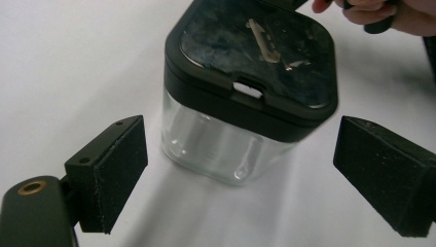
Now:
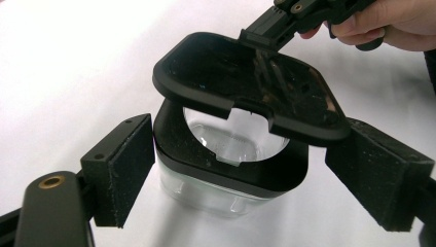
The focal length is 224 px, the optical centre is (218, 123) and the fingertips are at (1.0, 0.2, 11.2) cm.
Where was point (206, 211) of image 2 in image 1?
[208, 177]
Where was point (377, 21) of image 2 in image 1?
out of view
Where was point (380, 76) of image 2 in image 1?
[385, 68]
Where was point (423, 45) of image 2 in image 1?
[431, 29]
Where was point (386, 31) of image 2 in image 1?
[398, 9]
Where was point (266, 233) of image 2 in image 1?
[271, 205]
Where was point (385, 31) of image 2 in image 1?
[397, 9]
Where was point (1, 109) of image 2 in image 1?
out of view
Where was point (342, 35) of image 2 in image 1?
[355, 9]
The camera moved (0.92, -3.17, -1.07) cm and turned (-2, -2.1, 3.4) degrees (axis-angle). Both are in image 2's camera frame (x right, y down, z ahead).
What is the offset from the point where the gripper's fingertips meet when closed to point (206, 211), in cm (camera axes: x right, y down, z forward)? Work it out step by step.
Match in image 1: (208, 177)
Lens distortion: small
With the camera's turn undone = (208, 177) rotated by (2, 2.1, -3.4) degrees = (219, 169)
Shift in y = 169 − 211 = -42 px
Pixels from centre = 169 − 123 = 46 px
Depth = (focal length × move down − pixels from centre × move ahead) ÷ shift = (224 × (-3.17) − 46 × (-1.07)) ÷ (-42) = (-710.08 − (-49.22)) ÷ (-42) = -660.86 ÷ (-42) = 15.7 cm
Right of the camera = (x − centre x) × depth ÷ focal length = (206 − 218) × 15.7 ÷ 224 = -0.8 cm
Down from the camera = (y − centre y) × depth ÷ focal length = (211 − 123) × 15.7 ÷ 224 = 6.2 cm
Offset = (right, down, depth) − fingertips = (-0.8, 6.2, 15.7) − (1.0, 0.2, 11.2) = (-1.8, 6.0, 4.5) cm
Would the fingertips close on that exact spot? no
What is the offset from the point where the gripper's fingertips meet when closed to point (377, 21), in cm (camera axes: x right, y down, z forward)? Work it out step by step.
Match in image 1: out of view, so can't triangulate
Depth ≈ 16.9 cm
Right of the camera ≈ 12.2 cm
Down from the camera ≈ -7.8 cm
Offset = (right, down, depth) − fingertips = (12.2, -7.8, 16.9) − (1.0, 0.2, 11.2) = (11.2, -8.0, 5.7) cm
Would the fingertips close on that exact spot? no
